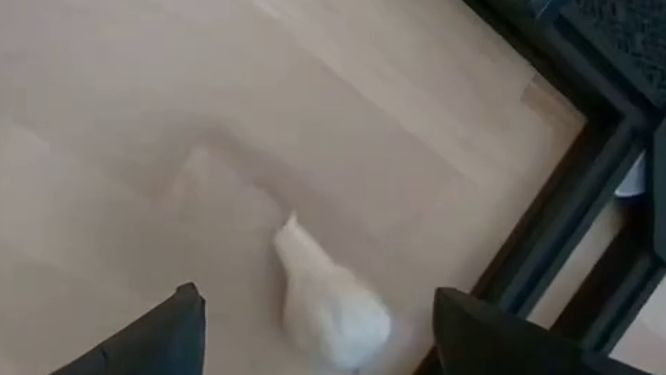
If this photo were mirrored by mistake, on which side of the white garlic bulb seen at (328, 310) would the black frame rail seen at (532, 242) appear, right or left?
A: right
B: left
B
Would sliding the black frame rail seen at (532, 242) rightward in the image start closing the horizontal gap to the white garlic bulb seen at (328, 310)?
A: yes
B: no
B
